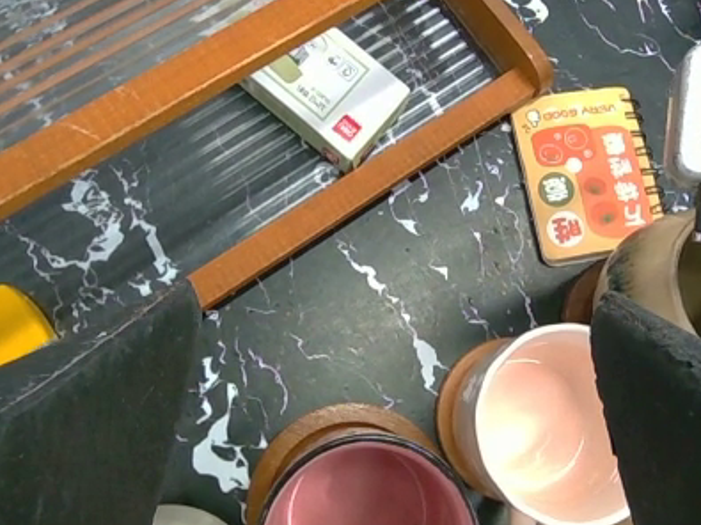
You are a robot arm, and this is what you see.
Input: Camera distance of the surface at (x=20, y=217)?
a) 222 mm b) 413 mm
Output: b)
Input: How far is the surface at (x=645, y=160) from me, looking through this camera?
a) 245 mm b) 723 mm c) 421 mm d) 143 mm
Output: c)
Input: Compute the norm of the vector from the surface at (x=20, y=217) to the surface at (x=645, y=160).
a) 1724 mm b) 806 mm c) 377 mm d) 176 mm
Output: c)
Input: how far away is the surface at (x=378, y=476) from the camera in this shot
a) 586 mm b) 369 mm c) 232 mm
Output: b)
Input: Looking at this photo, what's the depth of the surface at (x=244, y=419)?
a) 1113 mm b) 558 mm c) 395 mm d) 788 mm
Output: c)
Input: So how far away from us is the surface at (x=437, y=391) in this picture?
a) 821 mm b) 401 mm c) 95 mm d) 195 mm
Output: b)
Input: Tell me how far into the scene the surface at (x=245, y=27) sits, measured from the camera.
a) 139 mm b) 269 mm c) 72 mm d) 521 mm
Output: b)
